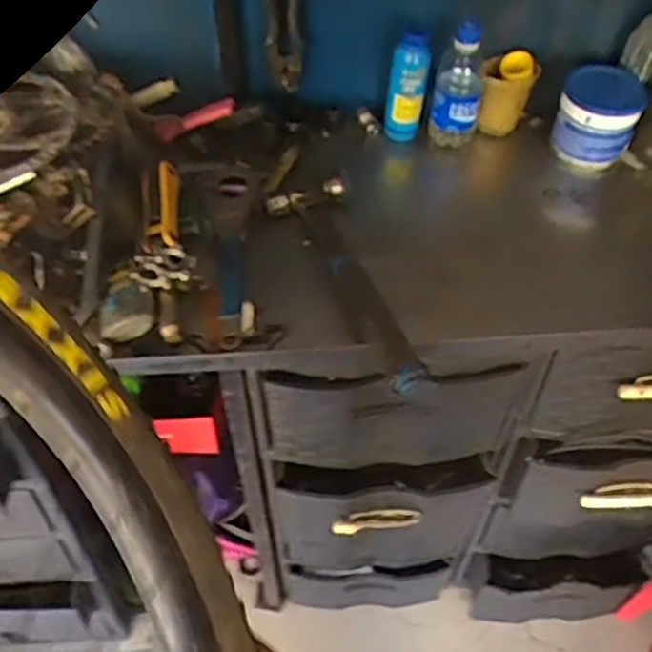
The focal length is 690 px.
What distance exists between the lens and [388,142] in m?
0.97

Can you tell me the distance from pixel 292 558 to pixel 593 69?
0.91 metres

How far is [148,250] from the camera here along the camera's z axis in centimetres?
75.7

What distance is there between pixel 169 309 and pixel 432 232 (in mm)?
449

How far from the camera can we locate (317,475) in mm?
970

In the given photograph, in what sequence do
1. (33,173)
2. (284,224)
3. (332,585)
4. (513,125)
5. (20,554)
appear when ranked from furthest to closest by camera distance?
(332,585), (20,554), (513,125), (284,224), (33,173)

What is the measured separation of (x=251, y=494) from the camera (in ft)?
3.38

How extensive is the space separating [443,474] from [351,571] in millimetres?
386

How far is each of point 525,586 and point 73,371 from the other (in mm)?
996

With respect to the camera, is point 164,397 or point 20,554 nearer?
point 20,554

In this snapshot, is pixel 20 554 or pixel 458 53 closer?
pixel 458 53

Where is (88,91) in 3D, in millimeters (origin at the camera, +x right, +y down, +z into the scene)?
(-292, -287, 849)

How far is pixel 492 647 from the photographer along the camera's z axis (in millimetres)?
1306

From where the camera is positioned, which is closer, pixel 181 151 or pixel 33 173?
pixel 33 173

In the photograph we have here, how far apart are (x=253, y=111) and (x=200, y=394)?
58.2 centimetres

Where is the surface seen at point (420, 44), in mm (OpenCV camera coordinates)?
(118, -351, 861)

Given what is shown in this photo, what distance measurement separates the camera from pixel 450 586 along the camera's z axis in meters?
1.40

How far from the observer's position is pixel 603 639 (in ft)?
4.31

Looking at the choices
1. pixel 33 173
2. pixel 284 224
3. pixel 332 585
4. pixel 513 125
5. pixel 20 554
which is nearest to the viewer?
pixel 33 173

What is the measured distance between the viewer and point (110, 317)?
734 millimetres

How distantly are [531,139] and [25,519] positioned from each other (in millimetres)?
903

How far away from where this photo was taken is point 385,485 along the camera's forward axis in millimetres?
959

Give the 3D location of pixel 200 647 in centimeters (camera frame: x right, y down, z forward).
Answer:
(-8.7, 22.4, 48.2)
